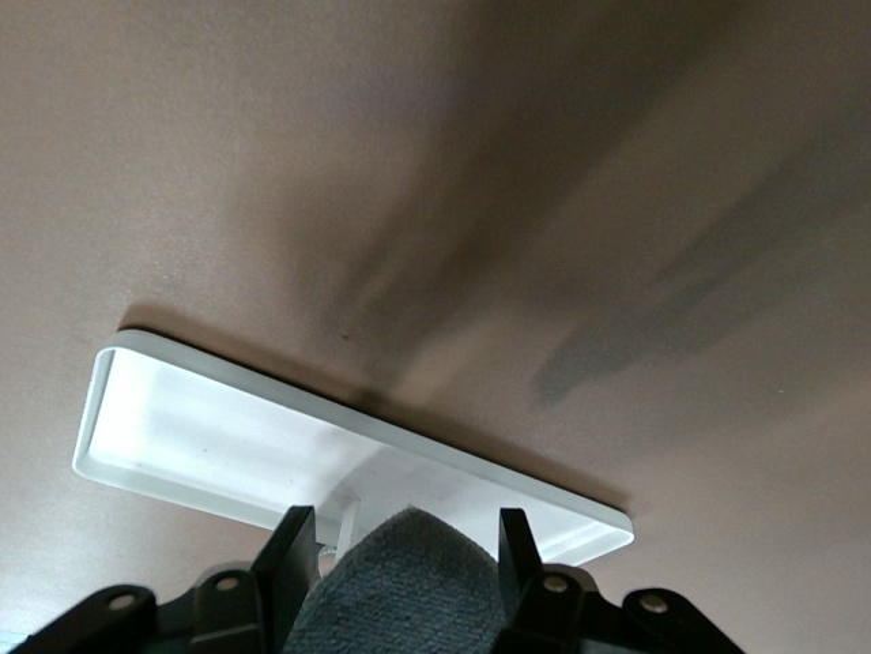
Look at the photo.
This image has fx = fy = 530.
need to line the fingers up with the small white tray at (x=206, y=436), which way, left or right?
left
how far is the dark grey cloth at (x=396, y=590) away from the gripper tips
around 1.7 centimetres
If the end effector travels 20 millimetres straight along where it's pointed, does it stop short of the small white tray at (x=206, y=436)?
yes
